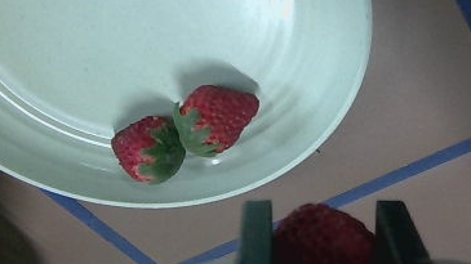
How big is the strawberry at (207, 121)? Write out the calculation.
True span ≈ 3.4 cm
Edge pixels: (184, 145), (238, 91)
Span in the image = √((238 − 184)² + (145 − 91)²) = 76 px
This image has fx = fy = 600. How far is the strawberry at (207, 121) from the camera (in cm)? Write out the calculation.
Distance from the camera = focal length × true span / span in the image = 600 × 3.4 / 76 = 26.8 cm
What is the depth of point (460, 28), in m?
0.268
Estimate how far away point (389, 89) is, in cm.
28.9
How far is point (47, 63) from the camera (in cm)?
26.8
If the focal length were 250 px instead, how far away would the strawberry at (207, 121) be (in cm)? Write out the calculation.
Distance from the camera = focal length × true span / span in the image = 250 × 3.4 / 76 = 11.2 cm
